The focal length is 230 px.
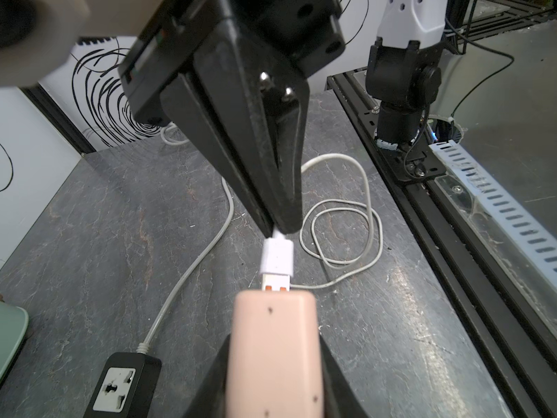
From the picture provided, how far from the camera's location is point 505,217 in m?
0.291

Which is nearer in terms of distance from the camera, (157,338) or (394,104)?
(157,338)

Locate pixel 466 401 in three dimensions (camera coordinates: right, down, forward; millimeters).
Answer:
(160, 153, 201)

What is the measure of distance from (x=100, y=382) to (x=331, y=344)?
0.244 m

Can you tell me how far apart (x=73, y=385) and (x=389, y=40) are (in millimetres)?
548

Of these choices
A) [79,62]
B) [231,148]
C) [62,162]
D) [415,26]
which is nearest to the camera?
[231,148]

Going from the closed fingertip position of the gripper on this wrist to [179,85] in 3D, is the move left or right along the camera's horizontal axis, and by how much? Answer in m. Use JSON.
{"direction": "left", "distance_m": 0.039}

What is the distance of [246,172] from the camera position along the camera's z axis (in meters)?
0.106

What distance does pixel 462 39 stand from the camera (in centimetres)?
57.6

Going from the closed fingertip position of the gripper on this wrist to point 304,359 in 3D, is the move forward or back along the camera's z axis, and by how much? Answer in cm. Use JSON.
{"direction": "back", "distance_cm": 3.1}

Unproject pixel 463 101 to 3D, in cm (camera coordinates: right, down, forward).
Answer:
(34.6, -18.9, 44.8)

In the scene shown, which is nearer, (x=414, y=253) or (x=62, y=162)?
(x=414, y=253)

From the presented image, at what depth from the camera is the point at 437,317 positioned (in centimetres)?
24.3

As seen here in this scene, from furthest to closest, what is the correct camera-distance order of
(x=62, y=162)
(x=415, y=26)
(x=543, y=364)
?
(x=62, y=162)
(x=415, y=26)
(x=543, y=364)

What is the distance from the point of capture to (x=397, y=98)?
32.4 centimetres

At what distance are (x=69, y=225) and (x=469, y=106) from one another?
80.0 centimetres

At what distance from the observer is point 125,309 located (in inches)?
12.58

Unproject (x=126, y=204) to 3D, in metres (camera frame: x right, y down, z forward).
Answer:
(-0.307, -0.008, 0.466)

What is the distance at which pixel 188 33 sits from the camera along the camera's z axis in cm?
8.8

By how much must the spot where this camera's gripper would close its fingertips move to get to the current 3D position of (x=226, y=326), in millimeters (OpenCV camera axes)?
(-61, 81, 184)

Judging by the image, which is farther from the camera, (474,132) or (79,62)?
(79,62)

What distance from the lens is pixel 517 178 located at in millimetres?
322

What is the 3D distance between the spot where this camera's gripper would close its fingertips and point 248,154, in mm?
73

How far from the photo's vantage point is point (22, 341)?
12.02 inches

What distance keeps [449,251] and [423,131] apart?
0.187 meters

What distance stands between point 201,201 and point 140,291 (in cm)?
16.6

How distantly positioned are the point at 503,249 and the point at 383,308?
15.0 centimetres
